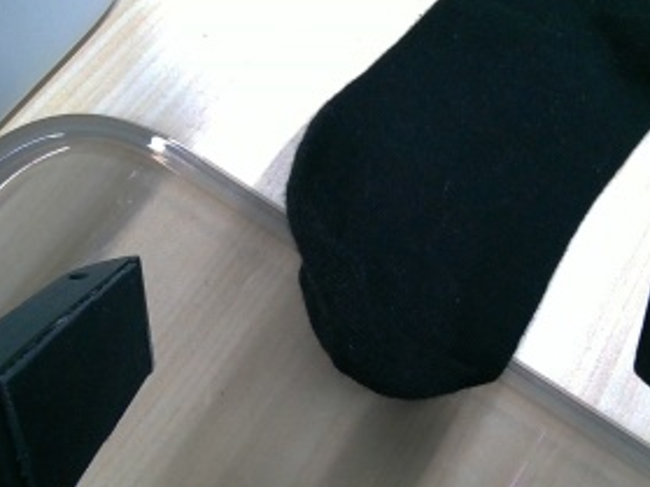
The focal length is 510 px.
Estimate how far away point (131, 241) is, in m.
0.133
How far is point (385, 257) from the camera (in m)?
0.143
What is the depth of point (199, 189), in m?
0.139
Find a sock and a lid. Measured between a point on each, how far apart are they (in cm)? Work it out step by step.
Sock: pixel (462, 152), depth ~ 15.6 cm
Lid: pixel (262, 457), depth ~ 12.6 cm
Difference across the image ~ 10.1 cm
Depth difference = 15.6 - 12.6 = 3.0 cm
Straight-line distance = sqrt(difference across the image**2 + depth difference**2) = sqrt(10.1**2 + 3.0**2) = 10.5 cm
